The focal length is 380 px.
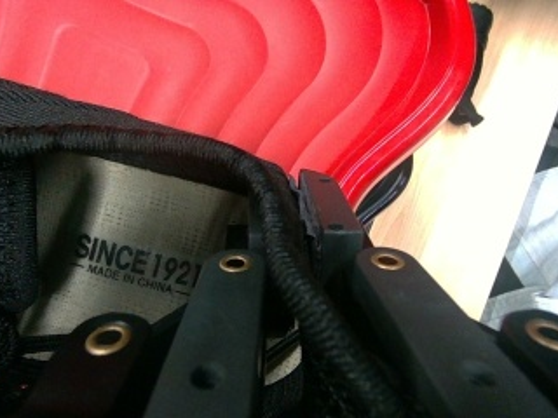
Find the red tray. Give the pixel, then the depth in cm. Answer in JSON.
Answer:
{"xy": [243, 70], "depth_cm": 16.8}

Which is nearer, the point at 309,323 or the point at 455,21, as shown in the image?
the point at 309,323

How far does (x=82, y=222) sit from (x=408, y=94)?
15.3 centimetres

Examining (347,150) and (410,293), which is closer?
(410,293)

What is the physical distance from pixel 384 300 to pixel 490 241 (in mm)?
447

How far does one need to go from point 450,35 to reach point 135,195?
15.8cm

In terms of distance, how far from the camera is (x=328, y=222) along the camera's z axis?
8.8cm

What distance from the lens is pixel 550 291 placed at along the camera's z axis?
427 mm

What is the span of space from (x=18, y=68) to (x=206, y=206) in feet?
0.310

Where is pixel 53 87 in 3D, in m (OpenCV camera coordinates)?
(-0.090, -0.048, 0.146)

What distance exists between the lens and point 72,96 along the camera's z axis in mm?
148

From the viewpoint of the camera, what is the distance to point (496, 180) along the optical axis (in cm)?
45.8

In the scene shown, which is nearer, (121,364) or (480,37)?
(121,364)

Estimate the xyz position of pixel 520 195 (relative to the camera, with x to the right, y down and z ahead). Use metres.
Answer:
(0.281, -0.015, 0.450)

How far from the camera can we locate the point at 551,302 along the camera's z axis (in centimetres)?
42.0

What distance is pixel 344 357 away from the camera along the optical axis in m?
0.064

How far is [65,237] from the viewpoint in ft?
0.445

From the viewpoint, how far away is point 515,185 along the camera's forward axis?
0.453 metres
